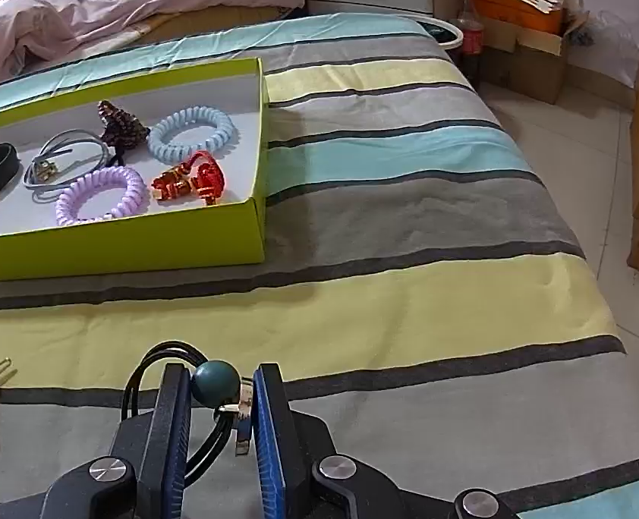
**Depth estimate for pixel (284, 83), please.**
0.315 metres

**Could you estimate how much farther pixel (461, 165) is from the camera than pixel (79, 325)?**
0.056 metres

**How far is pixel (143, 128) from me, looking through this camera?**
0.265 metres

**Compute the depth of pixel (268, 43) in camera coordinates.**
0.371 metres

